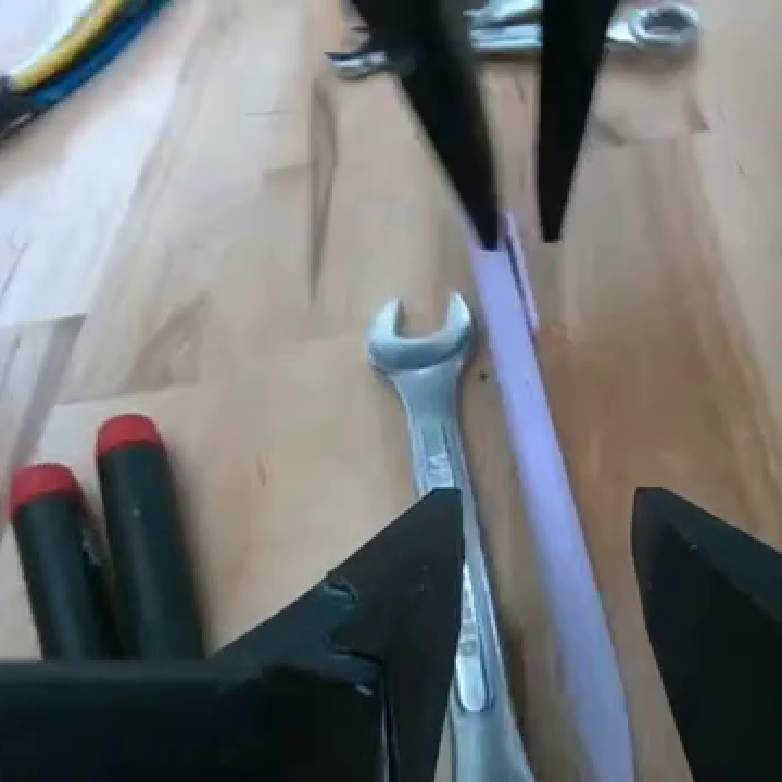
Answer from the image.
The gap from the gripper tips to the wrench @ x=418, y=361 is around 2.5 inches.
